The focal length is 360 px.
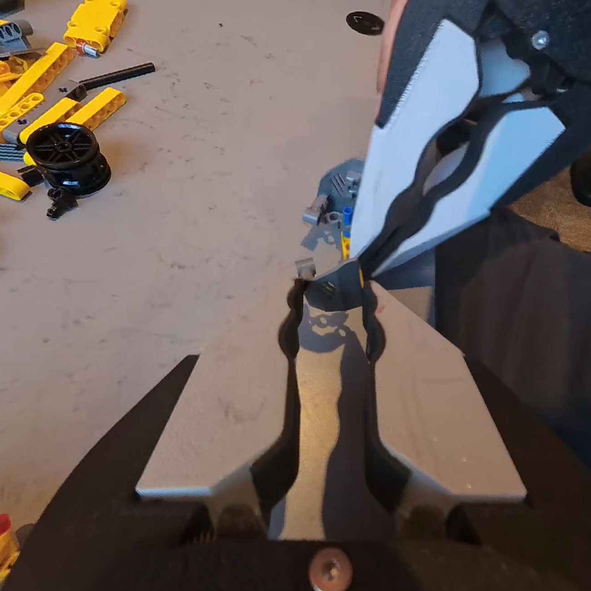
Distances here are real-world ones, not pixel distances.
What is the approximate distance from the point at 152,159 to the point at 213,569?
223 mm

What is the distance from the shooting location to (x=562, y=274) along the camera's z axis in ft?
1.001

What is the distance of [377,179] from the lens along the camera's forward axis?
6.24 inches

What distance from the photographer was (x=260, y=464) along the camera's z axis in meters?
0.067

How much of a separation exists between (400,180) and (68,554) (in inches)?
6.12

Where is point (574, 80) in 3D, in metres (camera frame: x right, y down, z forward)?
(0.107, -0.081, 0.133)

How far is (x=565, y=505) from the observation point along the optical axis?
0.054m

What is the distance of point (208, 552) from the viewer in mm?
51

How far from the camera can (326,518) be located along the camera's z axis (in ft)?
0.459

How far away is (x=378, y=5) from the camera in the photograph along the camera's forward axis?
0.339m

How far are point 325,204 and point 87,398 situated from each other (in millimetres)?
148

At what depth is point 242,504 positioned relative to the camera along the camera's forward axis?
66 millimetres

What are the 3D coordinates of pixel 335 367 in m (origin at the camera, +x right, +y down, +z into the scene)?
(0.021, 0.035, 0.171)

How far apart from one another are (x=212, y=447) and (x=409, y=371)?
4.7 centimetres

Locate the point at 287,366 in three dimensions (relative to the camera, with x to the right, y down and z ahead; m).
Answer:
(-0.001, 0.018, 0.091)

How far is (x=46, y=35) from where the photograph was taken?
0.896 ft
